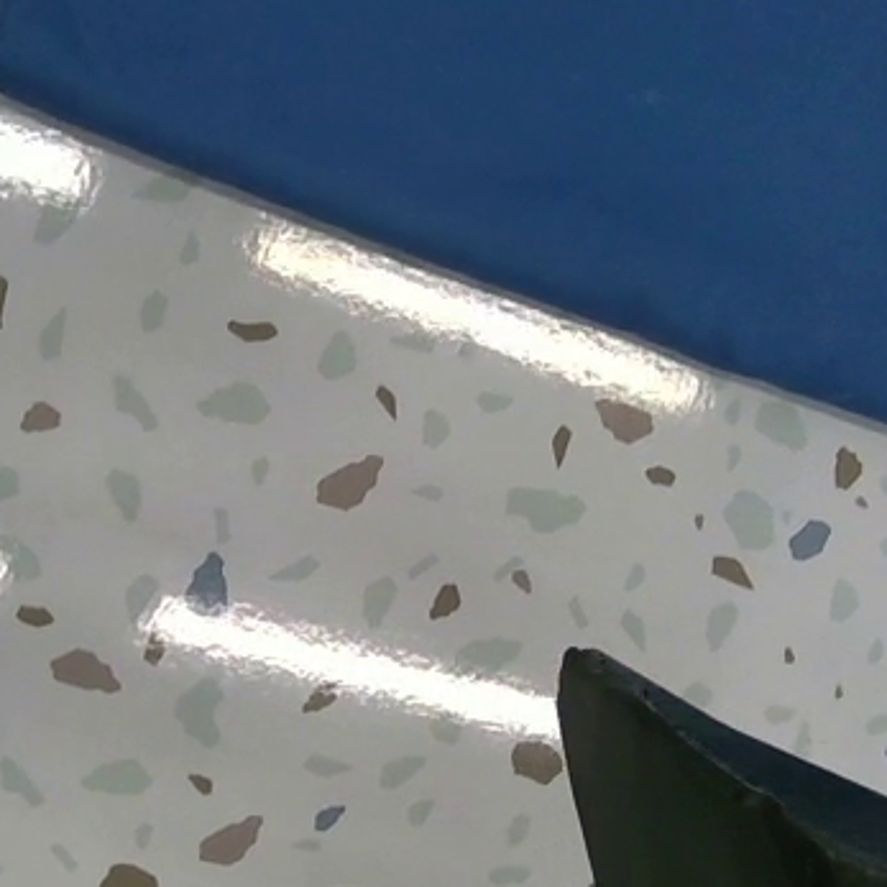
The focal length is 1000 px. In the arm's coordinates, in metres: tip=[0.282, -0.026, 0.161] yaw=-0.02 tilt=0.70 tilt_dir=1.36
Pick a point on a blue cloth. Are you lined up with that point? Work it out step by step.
Blue cloth: pixel (786, 129)
Spot straight below the gripper: (209, 506)
Error right in the image: about 0.175 m
Error up in the image: about 0.112 m
Image right, in the arm's axes = (cos(yaw), sin(yaw)) = (cos(-0.02), sin(-0.02)) = (1.000, -0.020)
Image up, in the arm's axes = (-sin(yaw), cos(yaw)) = (0.020, 1.000)
Move = error right * image right + error up * image up = 0.175 * (1.000, -0.020) + 0.112 * (0.020, 1.000) = (0.177, 0.108) m
Target = tip + move = (0.282, -0.026) + (0.177, 0.108) = (0.459, 0.082) m
Distance to move = sqrt(0.177^2 + 0.108^2) = 0.207 m
Lined up (within 0.02 m)? 0.207 >= 0.02, so no
